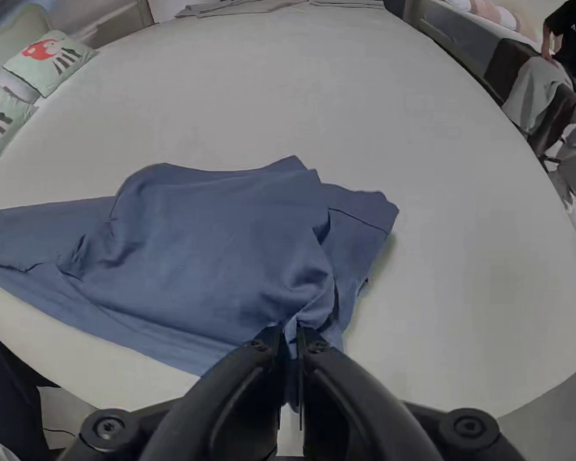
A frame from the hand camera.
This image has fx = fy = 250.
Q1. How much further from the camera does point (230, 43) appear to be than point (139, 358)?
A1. From the camera, point (230, 43) is more distant than point (139, 358) by 29.5 centimeters.

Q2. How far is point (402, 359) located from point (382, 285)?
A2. In the real scene, point (402, 359) and point (382, 285) are separated by 5.7 centimeters, point to point.

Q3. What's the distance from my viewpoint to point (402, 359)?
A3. The estimated depth of point (402, 359) from the camera is 14.4 centimeters.

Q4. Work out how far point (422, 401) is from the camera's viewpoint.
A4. In this image, the depth of point (422, 401) is roughly 12.8 centimeters.

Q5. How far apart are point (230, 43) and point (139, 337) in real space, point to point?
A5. The distance of point (230, 43) from point (139, 337) is about 58.3 centimeters.

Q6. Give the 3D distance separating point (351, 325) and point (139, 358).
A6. Going straight from point (351, 325) to point (139, 358) covers 15.9 centimeters.

